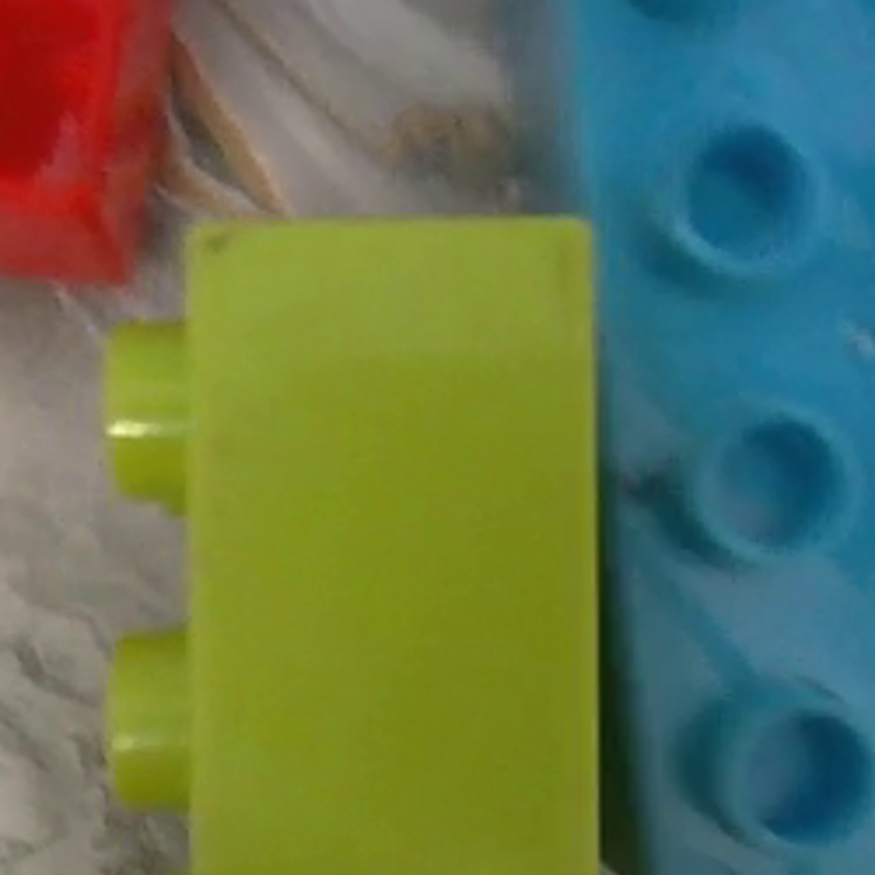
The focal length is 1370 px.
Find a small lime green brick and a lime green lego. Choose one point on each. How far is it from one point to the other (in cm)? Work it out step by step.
Small lime green brick: pixel (148, 379), depth ≈ 6.6 cm
Lime green lego: pixel (365, 414), depth ≈ 6.4 cm
Gap in the image plane ≈ 1.1 cm
Depth gap = 6.6 - 6.4 = 0.2 cm
Distance = √(gap in the image plane² + depth gap²) = √(1.1² + 0.2²) = 1.1 cm
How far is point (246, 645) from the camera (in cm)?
6.4
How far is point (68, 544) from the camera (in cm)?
9.6
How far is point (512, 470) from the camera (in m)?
0.064
